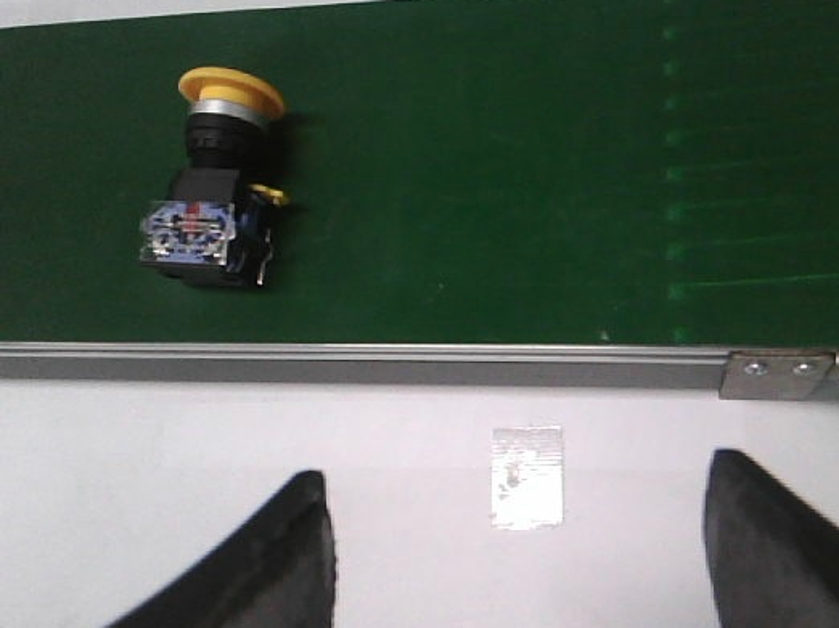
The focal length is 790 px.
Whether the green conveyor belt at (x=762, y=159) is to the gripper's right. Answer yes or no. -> Yes
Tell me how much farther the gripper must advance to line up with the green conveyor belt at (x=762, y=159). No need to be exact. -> 7 inches
